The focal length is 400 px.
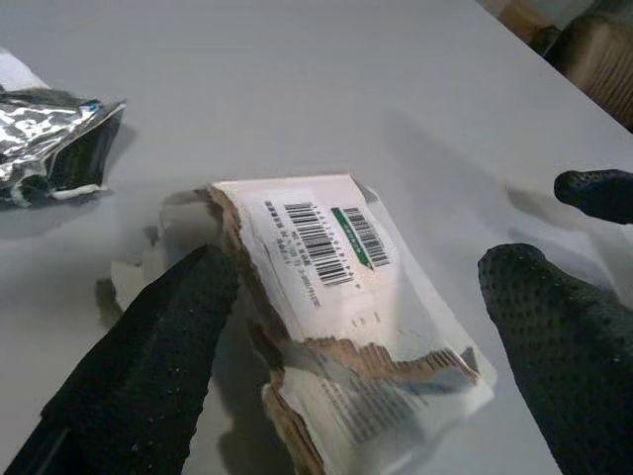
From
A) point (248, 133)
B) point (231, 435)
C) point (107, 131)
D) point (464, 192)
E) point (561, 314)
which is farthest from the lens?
point (464, 192)

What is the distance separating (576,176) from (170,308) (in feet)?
0.810

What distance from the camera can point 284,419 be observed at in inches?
4.62

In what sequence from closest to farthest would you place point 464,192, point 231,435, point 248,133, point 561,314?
point 561,314
point 231,435
point 248,133
point 464,192

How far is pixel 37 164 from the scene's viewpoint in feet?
0.401

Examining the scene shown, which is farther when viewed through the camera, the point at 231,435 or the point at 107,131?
the point at 107,131

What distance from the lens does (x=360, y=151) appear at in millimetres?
238

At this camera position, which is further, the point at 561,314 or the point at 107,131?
the point at 107,131

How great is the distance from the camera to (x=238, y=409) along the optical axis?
120 millimetres

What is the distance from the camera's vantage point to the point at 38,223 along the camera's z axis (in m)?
0.132

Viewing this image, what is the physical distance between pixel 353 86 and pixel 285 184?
0.142 m

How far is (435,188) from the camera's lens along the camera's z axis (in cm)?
25.0

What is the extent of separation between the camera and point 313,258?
0.473ft

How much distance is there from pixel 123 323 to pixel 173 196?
0.101 m

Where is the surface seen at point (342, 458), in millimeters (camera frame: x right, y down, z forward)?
(6, 60, 110)

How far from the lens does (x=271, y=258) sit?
0.138 meters

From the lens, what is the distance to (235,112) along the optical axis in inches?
8.29

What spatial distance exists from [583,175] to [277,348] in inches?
8.48

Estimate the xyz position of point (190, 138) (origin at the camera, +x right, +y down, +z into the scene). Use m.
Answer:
(-0.060, -0.046, 0.185)

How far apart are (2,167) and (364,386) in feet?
0.406

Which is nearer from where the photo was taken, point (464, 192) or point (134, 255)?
point (134, 255)

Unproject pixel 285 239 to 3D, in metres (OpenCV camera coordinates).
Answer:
(-0.013, 0.001, 0.146)

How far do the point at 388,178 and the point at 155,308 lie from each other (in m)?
0.182
